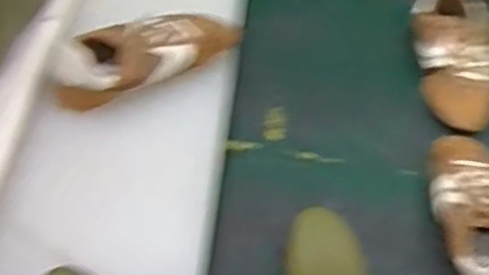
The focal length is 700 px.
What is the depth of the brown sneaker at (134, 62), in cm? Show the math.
Edges: (57, 97), (238, 26)
Actual size across the view ≈ 25.1 cm
Apparent size = √((238 - 57)² + (97 - 26)²) = 194 px
Depth = focal length · actual size / apparent size = 700 · 25.1 / 194 = 90.6 cm
